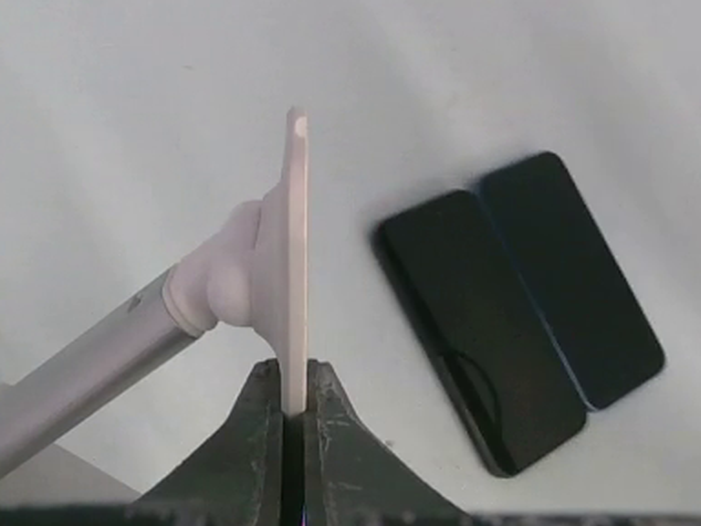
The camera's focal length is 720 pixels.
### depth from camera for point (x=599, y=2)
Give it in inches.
21

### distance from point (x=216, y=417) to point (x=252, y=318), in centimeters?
19

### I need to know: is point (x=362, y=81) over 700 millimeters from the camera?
nope

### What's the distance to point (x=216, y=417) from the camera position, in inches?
13

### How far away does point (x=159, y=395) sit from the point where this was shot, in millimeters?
311

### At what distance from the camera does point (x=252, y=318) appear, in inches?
5

